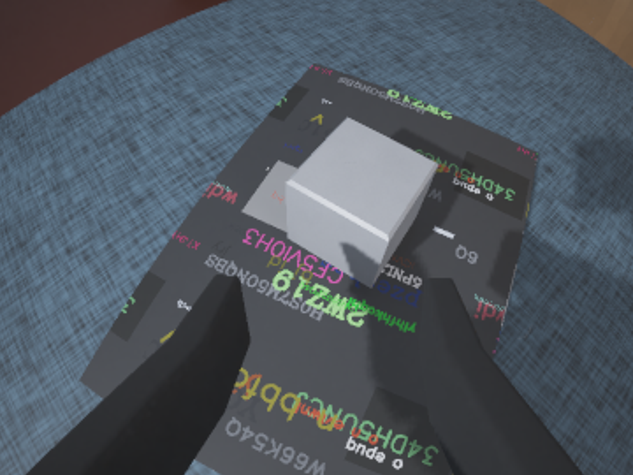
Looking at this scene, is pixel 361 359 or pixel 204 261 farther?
pixel 204 261

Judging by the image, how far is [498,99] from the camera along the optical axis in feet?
0.912

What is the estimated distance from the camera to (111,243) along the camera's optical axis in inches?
8.08

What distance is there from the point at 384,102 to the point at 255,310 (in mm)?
153

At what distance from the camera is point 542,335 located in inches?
7.38

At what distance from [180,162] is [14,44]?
2620mm

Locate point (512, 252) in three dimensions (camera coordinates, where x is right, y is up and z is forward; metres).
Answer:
(0.102, -0.008, 0.198)

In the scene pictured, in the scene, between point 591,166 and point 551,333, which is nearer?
point 551,333

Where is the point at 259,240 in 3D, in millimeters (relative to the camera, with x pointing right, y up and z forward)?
(-27, -1, 196)

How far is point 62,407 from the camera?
161 mm

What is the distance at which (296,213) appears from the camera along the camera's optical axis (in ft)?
0.565

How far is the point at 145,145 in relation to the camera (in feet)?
0.788

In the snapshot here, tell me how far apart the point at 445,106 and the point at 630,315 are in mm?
186

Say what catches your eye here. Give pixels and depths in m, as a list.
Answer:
- block (356, 199): 0.154 m
- book (324, 328): 0.176 m

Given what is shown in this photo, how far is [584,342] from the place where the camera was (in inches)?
7.29

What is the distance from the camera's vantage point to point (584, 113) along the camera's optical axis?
0.281m

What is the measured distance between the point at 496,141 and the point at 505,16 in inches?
8.56
